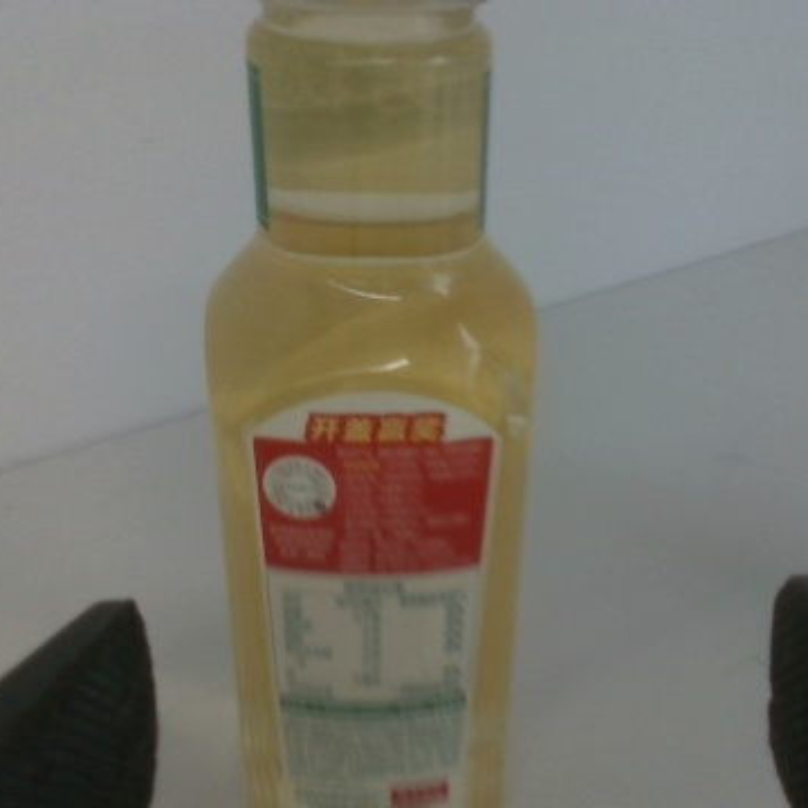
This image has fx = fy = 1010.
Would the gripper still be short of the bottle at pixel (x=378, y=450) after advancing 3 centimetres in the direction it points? yes
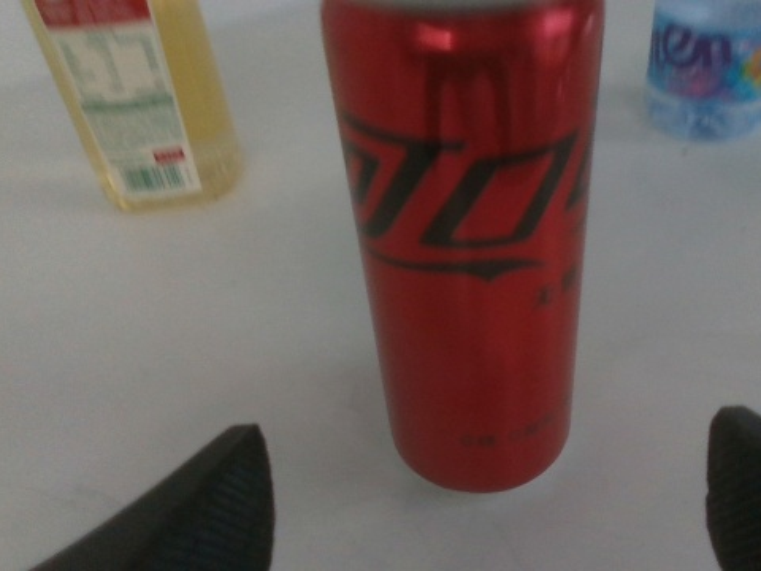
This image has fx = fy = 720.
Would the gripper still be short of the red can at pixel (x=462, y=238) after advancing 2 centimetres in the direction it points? yes
